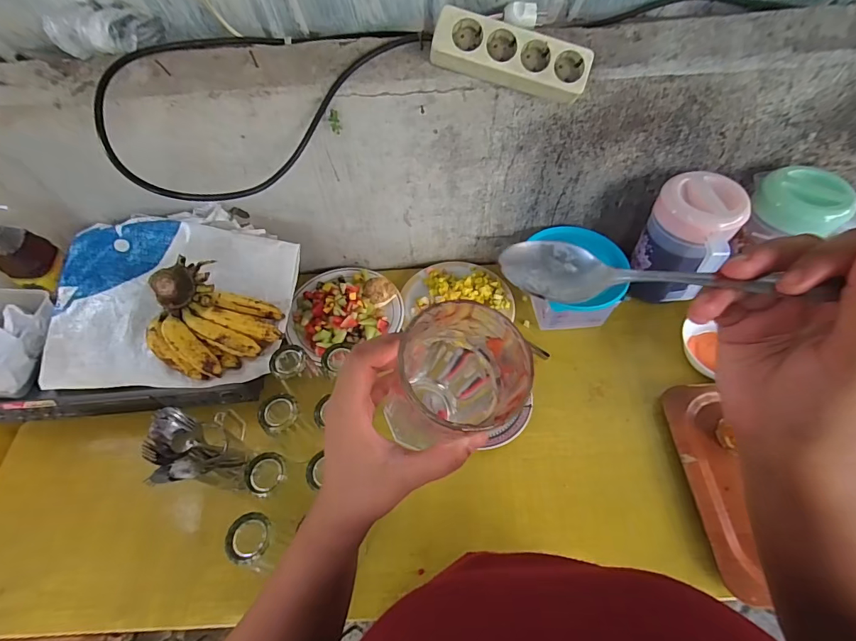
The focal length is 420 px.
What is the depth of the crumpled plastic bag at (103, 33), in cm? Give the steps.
Edges: (47, 35), (159, 18)
True span ≈ 14.6 cm
Span in the image = √((159 − 47)² + (35 − 18)²) = 113 px
Depth = focal length × true span ÷ span in the image = 420 × 14.6 ÷ 113 = 54.3 cm
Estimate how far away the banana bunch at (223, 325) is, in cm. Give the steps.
Edges: (145, 333), (282, 333)
True span ≈ 20.9 cm
Span in the image = 282 − 145 = 137 px
Depth = focal length × true span ÷ span in the image = 420 × 20.9 ÷ 137 = 64.1 cm
